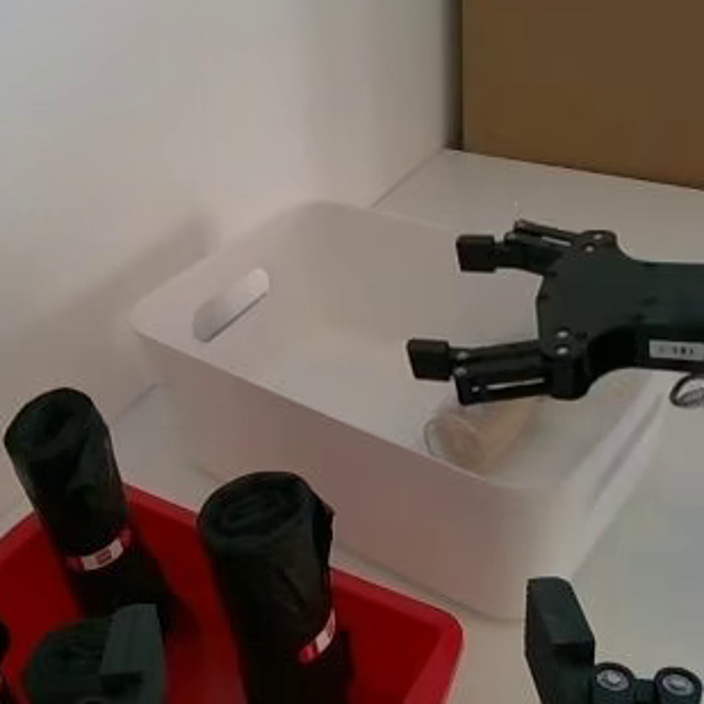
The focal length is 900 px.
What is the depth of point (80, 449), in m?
0.40
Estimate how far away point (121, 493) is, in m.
0.44
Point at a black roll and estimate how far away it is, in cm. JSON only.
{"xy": [265, 527], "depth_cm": 34.9}
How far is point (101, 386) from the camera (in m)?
0.65
